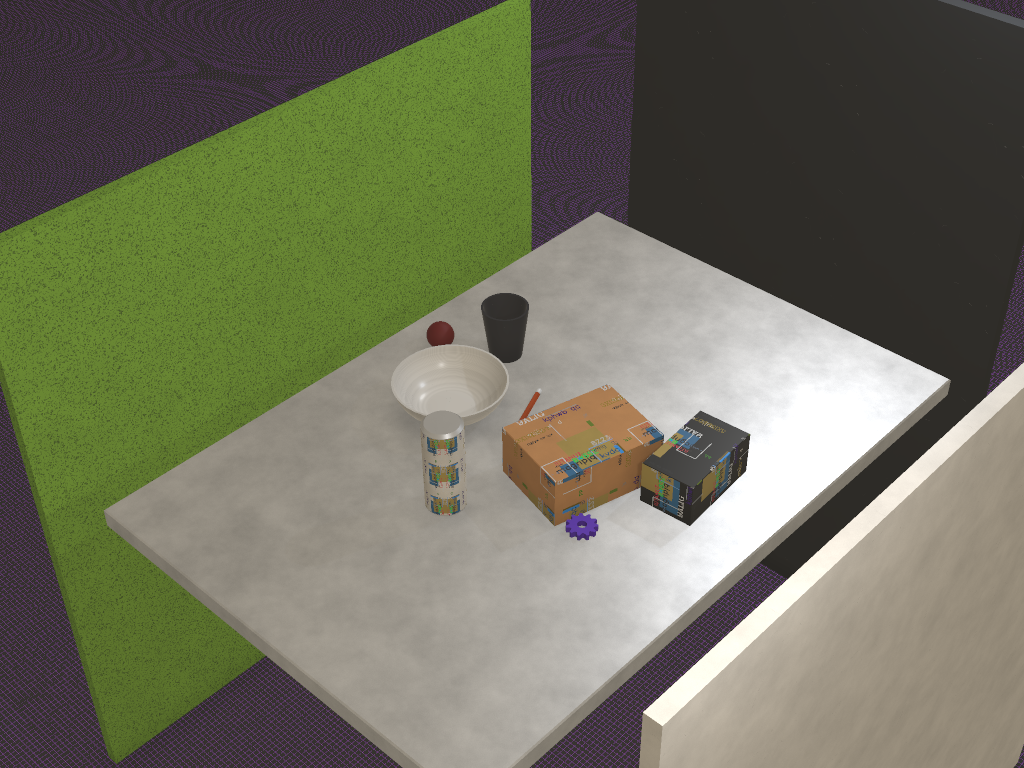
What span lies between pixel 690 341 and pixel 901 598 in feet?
2.306

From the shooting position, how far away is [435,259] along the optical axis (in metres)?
2.400

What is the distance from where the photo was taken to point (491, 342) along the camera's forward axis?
81.69 inches

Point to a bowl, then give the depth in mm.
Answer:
[450, 382], 2048 mm

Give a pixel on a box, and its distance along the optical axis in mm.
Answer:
(694,467), 1823 mm

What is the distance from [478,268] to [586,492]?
0.754m

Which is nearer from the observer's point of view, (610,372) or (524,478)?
(524,478)

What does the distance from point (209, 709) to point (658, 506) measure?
972 mm

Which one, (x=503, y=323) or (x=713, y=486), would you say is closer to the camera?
(x=713, y=486)

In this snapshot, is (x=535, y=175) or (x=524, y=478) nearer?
(x=524, y=478)

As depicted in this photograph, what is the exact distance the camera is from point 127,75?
13.759ft

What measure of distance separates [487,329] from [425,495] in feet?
1.026

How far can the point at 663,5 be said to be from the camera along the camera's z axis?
7.293 ft

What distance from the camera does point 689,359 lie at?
2095 millimetres

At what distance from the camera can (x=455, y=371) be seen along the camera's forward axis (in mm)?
2052

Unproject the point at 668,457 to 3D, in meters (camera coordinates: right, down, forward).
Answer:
(0.194, 0.091, 1.838)

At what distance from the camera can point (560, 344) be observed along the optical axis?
2126mm

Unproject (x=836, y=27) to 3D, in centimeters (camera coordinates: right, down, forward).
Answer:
(44.2, -48.6, 202.5)

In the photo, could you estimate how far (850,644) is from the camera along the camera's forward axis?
4.715 ft
